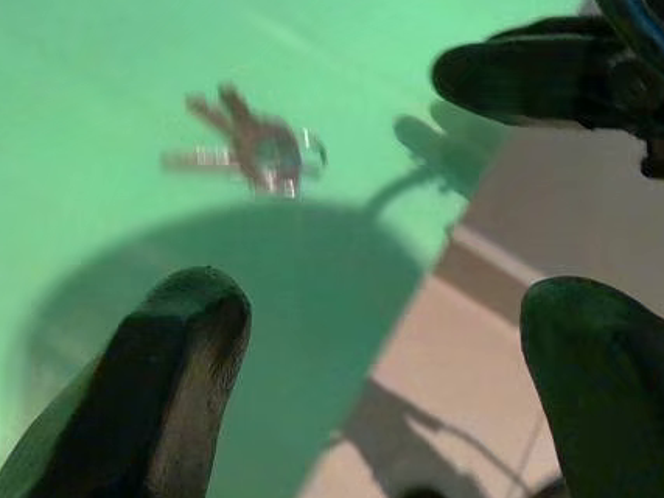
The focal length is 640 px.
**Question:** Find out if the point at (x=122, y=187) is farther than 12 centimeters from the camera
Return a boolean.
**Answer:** true

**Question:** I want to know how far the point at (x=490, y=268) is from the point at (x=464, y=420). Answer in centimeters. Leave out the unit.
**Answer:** 19.4

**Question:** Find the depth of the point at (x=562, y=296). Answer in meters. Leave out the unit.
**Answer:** 0.095

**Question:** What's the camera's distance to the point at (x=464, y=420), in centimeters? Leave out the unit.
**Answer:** 80.0

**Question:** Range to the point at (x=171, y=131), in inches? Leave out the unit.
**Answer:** 9.4

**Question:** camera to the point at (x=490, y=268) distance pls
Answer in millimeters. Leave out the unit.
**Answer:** 800

